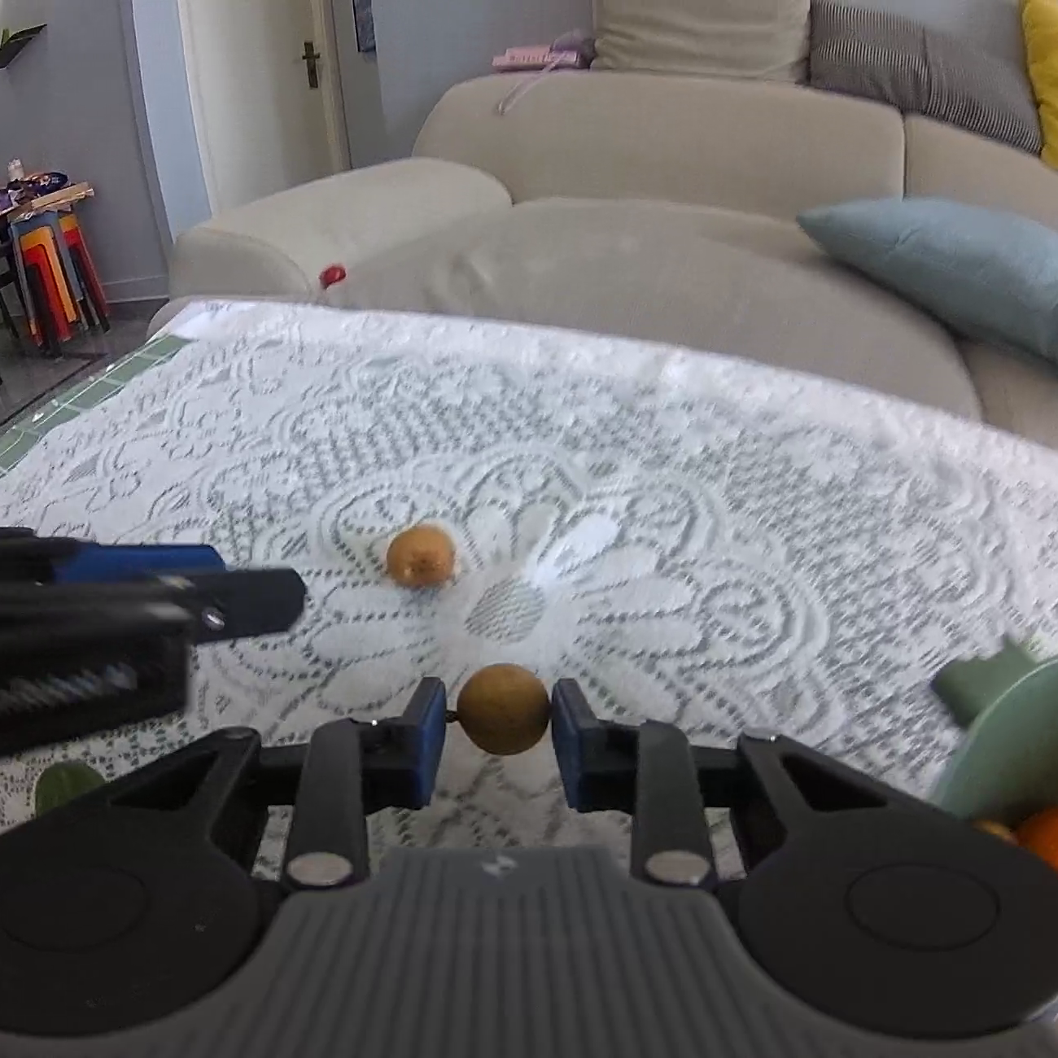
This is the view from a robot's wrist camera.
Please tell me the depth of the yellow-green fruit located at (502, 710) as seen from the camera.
About 13.4 cm
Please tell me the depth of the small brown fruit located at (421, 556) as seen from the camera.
About 24.0 cm
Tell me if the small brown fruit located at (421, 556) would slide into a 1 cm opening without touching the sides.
No
